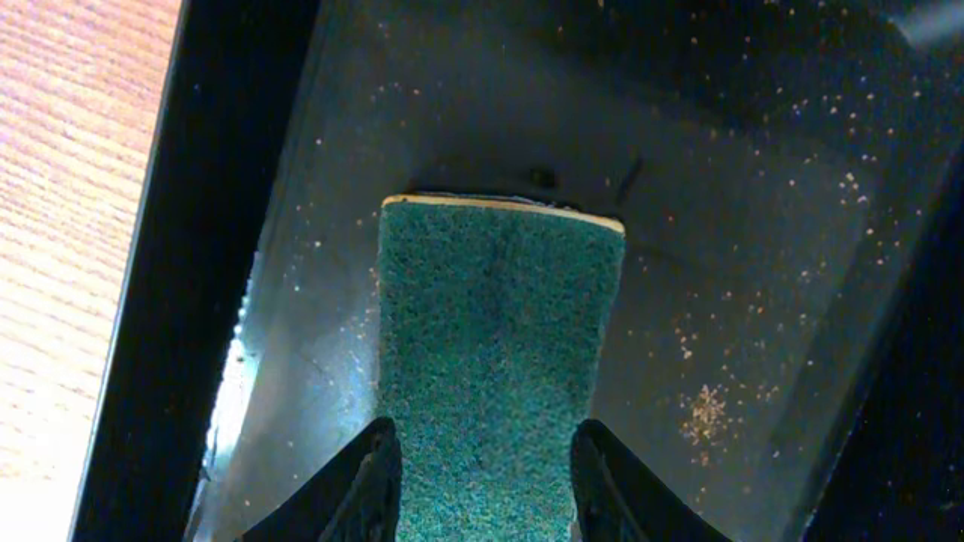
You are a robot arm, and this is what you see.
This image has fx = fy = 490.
Q: Hand frame: the green sponge at pixel column 500, row 265's up/down offset from the tool axis? Use centimetres.
A: up by 3.2
Q: What's the z-distance of the green sponge at pixel column 500, row 265 from the camera? Use centimetres. Just the number.
A: 9.4
Q: what's the side-to-side gap from the fingers to the green sponge at pixel column 500, row 265
Use centimetres.
A: right by 0.4
